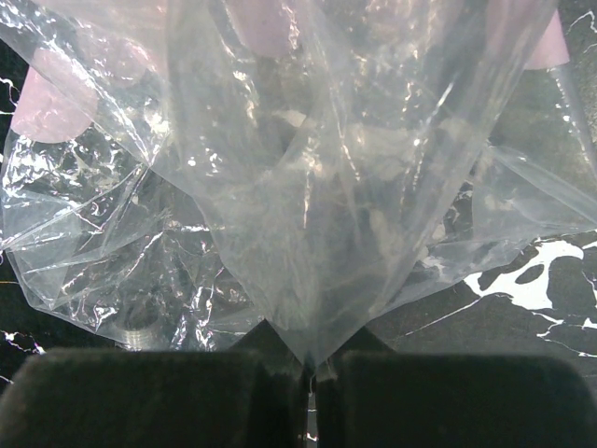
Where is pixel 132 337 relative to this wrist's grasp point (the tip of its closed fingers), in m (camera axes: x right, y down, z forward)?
(-0.076, 0.028, 0.027)

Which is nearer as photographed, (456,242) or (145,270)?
(456,242)

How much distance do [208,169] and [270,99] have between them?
32 millimetres

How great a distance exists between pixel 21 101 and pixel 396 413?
0.164m

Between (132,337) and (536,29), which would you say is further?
(132,337)

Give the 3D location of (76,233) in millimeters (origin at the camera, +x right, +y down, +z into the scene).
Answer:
(-84, 4, 157)

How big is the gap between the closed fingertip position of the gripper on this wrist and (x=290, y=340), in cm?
6.5

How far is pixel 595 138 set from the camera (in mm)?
109

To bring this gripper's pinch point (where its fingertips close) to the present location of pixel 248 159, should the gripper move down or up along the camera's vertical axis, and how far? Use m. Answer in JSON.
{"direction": "up", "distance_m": 0.041}

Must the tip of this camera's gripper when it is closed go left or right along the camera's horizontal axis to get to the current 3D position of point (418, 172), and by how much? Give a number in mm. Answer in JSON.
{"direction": "right", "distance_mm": 31}

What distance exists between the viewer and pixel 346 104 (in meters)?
0.117

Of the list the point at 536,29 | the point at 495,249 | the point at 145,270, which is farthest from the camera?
the point at 145,270

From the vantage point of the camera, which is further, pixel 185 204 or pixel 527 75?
pixel 185 204

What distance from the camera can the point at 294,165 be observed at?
126 millimetres

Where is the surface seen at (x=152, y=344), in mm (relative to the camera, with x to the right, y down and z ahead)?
(-63, 52, 176)

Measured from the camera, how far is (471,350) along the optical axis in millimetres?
148

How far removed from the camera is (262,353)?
7.6 centimetres

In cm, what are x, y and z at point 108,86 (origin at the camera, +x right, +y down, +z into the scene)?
(-6.0, -4.4, 13.2)

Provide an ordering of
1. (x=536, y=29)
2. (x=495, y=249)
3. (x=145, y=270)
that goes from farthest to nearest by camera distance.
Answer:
(x=145, y=270) > (x=495, y=249) > (x=536, y=29)

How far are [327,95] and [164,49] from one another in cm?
5.1

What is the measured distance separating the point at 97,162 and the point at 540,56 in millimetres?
142

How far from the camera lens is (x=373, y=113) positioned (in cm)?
11.6

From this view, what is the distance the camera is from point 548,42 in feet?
0.334

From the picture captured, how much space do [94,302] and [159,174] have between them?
6.8cm

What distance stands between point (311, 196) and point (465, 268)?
0.191 feet

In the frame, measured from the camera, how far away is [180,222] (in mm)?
149

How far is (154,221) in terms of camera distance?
150 mm
